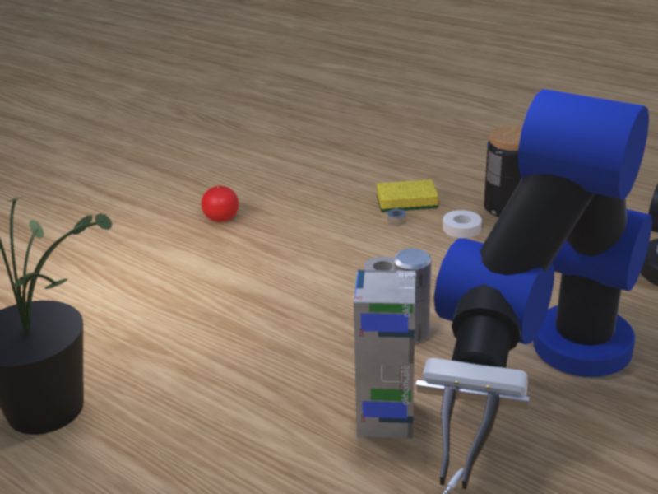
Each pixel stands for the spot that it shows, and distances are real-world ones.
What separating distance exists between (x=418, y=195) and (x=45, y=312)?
73.3 cm

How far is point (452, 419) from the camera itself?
113.4 centimetres

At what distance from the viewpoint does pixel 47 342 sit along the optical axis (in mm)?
1092

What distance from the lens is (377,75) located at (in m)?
2.263

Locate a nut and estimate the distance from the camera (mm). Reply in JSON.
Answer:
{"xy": [396, 217], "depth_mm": 1569}

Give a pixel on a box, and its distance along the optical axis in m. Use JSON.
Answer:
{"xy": [384, 352], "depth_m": 1.041}

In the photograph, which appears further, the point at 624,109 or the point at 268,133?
the point at 268,133

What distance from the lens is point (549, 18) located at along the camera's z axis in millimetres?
2642

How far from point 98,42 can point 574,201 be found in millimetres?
1955

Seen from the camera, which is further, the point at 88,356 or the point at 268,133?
the point at 268,133

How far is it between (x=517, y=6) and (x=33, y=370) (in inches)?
84.33

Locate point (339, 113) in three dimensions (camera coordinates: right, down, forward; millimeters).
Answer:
(24, -312, 2050)

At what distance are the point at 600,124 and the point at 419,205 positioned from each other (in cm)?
70.7

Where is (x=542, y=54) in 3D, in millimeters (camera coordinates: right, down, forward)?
(573, -515, 2358)

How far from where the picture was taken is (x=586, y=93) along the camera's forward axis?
2.104 m

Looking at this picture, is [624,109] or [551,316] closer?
[624,109]

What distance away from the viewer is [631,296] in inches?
53.55

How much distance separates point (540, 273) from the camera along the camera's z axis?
1.021 m

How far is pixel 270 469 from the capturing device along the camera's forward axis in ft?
3.506
